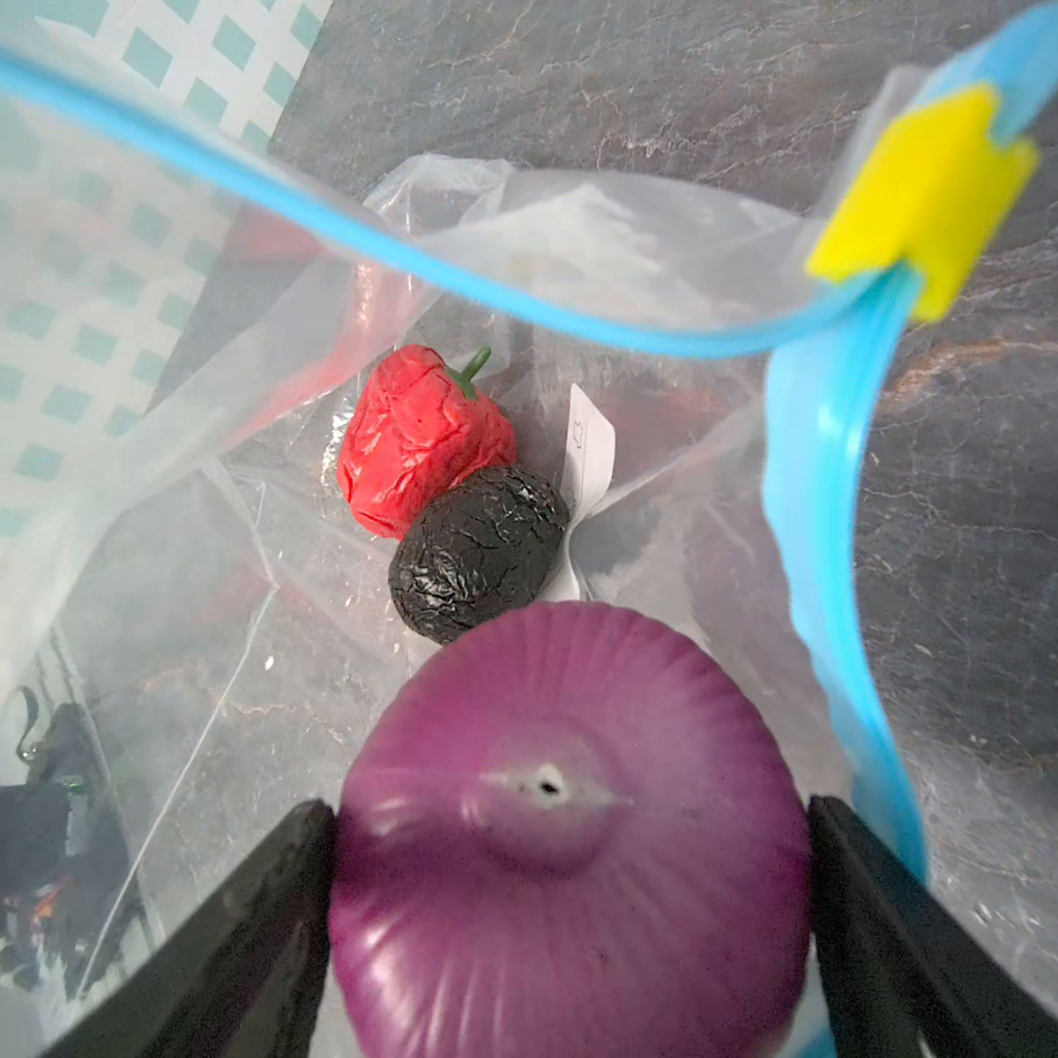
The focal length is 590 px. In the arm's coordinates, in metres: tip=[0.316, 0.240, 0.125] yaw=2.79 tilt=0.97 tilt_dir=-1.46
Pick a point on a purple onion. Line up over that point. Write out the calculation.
Purple onion: pixel (564, 915)
Spot straight below the gripper: (563, 843)
Error right in the picture ≈ 0.011 m
Error up in the picture ≈ -0.004 m
Picture right, in the arm's axes = (cos(yaw), sin(yaw)) = (cos(2.79), sin(2.79)) = (-0.939, 0.344)
Picture up, in the arm's axes = (-sin(yaw), cos(yaw)) = (-0.344, -0.939)
Move = error right × picture right + error up × picture up = 0.011 × (-0.939, 0.344) + (-0.004) × (-0.344, -0.939) = (-0.009, 0.008) m
Goal = tip + move = (0.316, 0.240) + (-0.009, 0.008) = (0.307, 0.248) m
Distance to move = √((-0.009)² + 0.008²) = 0.012 m
Lined up before the move (within 0.02 m)? 0.012 < 0.02, so yes
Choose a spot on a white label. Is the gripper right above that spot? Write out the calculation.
White label: pixel (591, 448)
Spot straight below the gripper: (563, 843)
Error right in the picture ≈ -0.049 m (measured parallel to the ground, though from here the point appears right of the landing spot)
Error up in the picture ≈ 0.115 m
Picture right, in the arm's axes = (cos(yaw), sin(yaw)) = (cos(2.79), sin(2.79)) = (-0.939, 0.344)
Picture up, in the arm's axes = (-sin(yaw), cos(yaw)) = (-0.344, -0.939)
Move = error right × picture right + error up × picture up = -0.049 × (-0.939, 0.344) + 0.115 × (-0.344, -0.939) = (0.006, -0.125) m
Goal = tip + move = (0.316, 0.240) + (0.006, -0.125) = (0.322, 0.115) m
Distance to move = √(0.006² + (-0.125)²) = 0.125 m
Lined up (within 0.02 m)? 0.125 ≥ 0.02, so no
